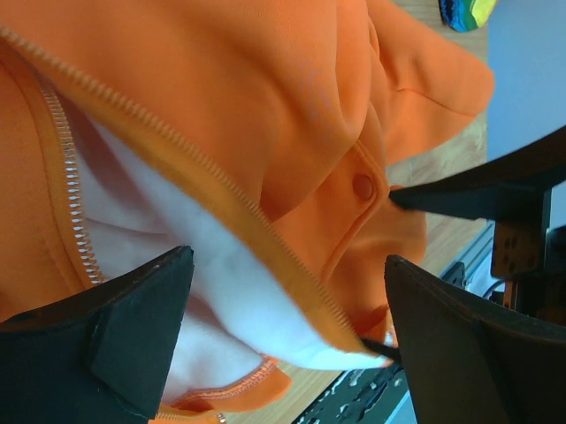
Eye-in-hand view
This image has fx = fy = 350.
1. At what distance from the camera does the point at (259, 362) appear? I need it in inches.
7.9 in
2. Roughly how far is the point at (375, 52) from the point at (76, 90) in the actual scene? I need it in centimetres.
23.2 cm
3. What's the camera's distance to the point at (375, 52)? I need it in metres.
0.273 m
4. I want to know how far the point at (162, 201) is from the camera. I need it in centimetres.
13.4 cm
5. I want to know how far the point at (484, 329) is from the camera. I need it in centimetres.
7.3 cm
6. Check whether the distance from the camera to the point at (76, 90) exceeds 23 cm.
no
